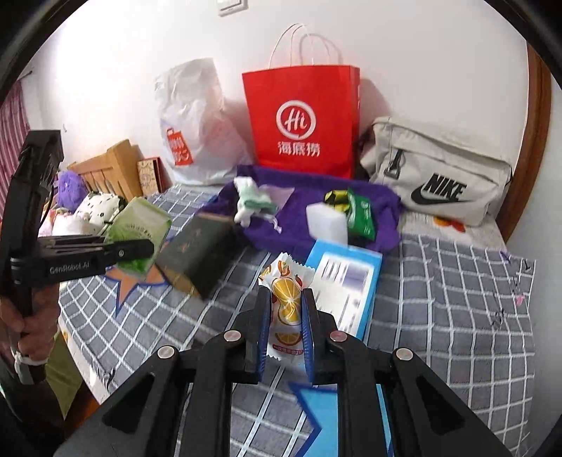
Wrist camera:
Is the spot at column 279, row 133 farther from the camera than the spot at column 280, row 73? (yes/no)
yes
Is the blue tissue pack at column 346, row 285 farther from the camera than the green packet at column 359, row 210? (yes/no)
no
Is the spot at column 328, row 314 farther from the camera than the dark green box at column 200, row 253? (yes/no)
no
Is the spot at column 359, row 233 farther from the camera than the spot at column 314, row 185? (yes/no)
no
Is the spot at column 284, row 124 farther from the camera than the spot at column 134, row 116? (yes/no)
no
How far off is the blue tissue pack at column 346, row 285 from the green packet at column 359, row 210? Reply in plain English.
17.0 cm
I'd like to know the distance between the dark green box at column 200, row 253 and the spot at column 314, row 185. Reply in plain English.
Best guess: 28.6 cm.
